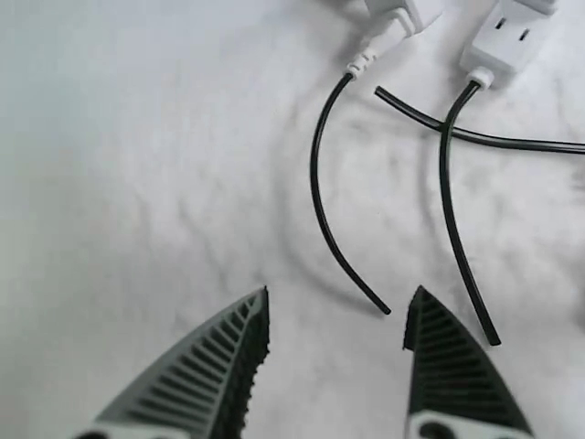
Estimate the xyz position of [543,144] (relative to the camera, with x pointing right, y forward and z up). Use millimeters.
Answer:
(119, 198, 36)

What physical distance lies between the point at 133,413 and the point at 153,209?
0.490 feet

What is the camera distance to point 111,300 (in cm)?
20.8

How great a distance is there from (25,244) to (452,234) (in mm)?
217

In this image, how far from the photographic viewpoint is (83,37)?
245 mm

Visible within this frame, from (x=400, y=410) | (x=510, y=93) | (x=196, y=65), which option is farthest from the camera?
(x=196, y=65)

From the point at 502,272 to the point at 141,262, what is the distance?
175 millimetres

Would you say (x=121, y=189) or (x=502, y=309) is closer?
(x=502, y=309)

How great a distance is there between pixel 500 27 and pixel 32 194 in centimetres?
25.4

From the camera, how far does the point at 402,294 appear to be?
193 millimetres

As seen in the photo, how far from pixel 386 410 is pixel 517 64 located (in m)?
0.17

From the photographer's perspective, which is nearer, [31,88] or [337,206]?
[337,206]

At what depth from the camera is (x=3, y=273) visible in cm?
21.8

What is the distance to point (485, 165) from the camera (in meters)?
0.20

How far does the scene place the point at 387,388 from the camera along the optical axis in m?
0.19

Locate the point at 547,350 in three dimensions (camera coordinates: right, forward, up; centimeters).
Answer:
(11.1, 18.2, -5.8)

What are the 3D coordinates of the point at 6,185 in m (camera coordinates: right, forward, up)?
(-0.159, 0.229, 0.019)

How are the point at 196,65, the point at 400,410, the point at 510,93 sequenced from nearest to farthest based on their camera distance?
the point at 400,410 < the point at 510,93 < the point at 196,65

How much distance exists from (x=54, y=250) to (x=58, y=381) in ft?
0.22

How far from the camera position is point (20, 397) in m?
0.20

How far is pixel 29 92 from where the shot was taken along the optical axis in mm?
240

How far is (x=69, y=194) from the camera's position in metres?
0.22

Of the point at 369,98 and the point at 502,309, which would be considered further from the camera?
the point at 369,98
